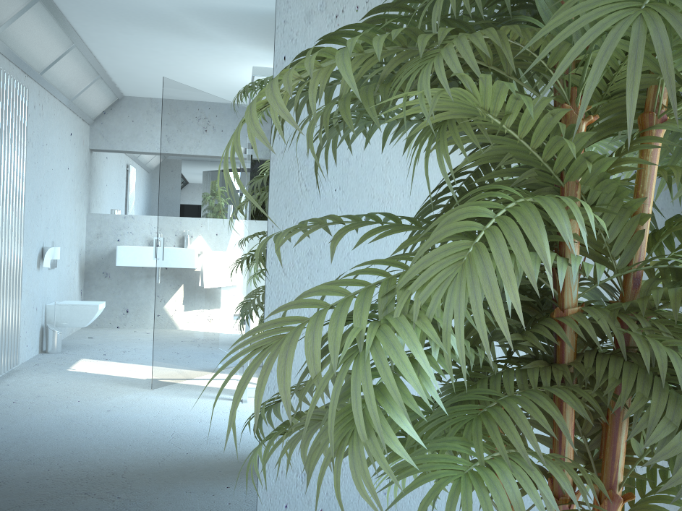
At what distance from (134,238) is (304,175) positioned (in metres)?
0.52

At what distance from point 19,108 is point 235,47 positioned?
2.04 feet

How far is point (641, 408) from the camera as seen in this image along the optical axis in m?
0.71

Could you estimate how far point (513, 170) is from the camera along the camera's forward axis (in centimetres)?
83

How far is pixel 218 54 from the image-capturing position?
1842 millimetres

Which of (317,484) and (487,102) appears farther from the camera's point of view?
(487,102)

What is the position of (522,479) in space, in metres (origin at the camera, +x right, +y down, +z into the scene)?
(0.18, 0.22, 0.64)

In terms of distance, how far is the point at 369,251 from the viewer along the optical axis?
6.29 feet

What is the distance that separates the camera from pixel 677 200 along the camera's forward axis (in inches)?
82.0

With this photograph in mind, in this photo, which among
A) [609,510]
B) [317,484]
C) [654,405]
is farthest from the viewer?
[609,510]

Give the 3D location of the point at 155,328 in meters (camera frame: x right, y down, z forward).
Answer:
(-0.53, 0.21, 1.83)

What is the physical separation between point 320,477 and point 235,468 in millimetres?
1375

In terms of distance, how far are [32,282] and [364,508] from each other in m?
1.16

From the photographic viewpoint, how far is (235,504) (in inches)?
74.2

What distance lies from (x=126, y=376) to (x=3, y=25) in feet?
3.38

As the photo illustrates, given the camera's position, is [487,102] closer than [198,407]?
Yes

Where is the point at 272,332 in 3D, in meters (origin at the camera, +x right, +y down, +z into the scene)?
(-0.07, 0.08, 0.69)

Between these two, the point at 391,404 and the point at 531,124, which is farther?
the point at 531,124

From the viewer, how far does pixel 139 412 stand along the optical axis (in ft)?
6.01

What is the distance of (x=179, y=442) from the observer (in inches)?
72.9

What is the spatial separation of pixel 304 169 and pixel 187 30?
1.70 ft

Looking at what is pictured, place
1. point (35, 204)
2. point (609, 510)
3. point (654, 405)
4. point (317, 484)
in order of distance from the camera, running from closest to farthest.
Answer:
point (317, 484), point (654, 405), point (609, 510), point (35, 204)

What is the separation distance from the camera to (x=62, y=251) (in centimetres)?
178
